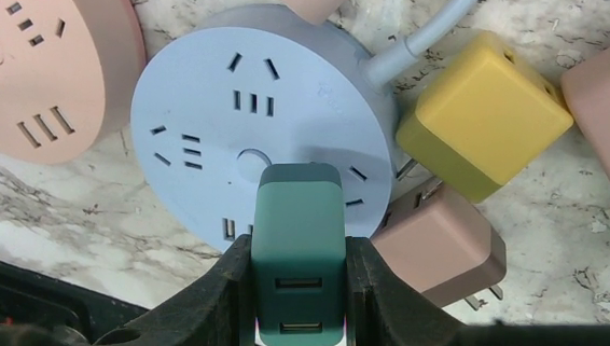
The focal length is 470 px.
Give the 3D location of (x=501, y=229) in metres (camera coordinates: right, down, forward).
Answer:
(0.086, 0.024, 0.198)

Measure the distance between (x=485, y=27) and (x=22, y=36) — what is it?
0.173 meters

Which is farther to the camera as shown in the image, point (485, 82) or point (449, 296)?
point (449, 296)

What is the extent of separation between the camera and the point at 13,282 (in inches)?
13.40

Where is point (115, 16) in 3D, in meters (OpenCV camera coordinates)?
(-0.073, -0.060, 0.186)

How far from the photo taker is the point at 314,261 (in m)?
0.121

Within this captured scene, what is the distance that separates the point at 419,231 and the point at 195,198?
95 millimetres

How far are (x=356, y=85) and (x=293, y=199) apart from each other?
46mm

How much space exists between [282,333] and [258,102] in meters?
0.081

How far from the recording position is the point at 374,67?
16.0 centimetres

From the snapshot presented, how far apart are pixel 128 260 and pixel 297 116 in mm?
178

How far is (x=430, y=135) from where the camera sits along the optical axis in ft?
0.514

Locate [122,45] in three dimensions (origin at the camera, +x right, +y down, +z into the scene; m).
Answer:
(-0.072, -0.050, 0.189)

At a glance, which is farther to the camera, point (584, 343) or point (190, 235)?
point (190, 235)

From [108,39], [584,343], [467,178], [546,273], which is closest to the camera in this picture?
[584,343]

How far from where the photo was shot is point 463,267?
0.595ft

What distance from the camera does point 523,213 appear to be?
0.191 metres

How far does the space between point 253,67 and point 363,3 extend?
0.151 feet

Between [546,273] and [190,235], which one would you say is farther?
[190,235]

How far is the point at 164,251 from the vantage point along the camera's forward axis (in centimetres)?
27.5

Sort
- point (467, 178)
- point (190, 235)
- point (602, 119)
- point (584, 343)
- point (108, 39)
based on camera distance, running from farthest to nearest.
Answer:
1. point (190, 235)
2. point (108, 39)
3. point (467, 178)
4. point (602, 119)
5. point (584, 343)

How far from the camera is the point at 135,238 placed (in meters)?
0.276

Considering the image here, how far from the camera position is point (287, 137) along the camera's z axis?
0.172 m
